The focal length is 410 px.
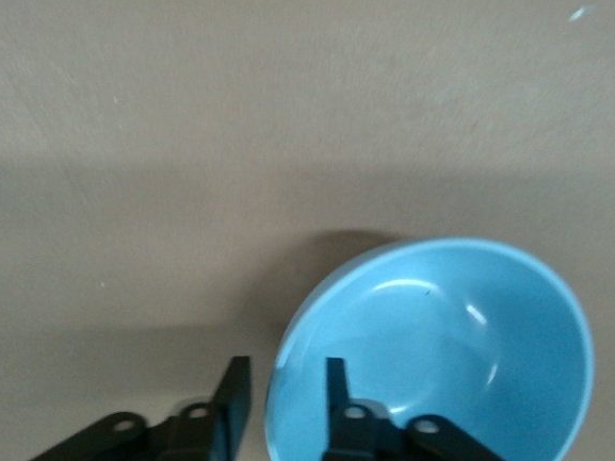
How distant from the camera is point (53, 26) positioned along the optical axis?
15.7 cm

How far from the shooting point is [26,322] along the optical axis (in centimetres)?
17.7

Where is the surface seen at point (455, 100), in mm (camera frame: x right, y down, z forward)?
(65, -57, 182)

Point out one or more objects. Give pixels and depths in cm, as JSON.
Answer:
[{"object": "blue bowl", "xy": [448, 344], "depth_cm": 19.3}]

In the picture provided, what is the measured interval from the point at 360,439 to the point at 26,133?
16.5cm

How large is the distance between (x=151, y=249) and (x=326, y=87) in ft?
0.333

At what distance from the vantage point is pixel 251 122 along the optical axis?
0.173 metres

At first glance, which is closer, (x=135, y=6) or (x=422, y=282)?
(x=135, y=6)

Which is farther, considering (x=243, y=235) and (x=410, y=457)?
(x=243, y=235)

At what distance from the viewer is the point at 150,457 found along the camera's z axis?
0.107 m

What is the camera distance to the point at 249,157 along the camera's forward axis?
176mm

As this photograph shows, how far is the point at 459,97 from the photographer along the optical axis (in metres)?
0.182

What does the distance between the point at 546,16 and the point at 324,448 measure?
0.695ft

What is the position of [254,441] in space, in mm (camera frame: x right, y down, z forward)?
(-27, 106, 204)

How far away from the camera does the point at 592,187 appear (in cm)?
19.9

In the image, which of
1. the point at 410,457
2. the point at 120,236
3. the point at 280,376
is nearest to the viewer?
the point at 410,457

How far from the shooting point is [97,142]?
16.7cm

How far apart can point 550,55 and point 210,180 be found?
0.160 m
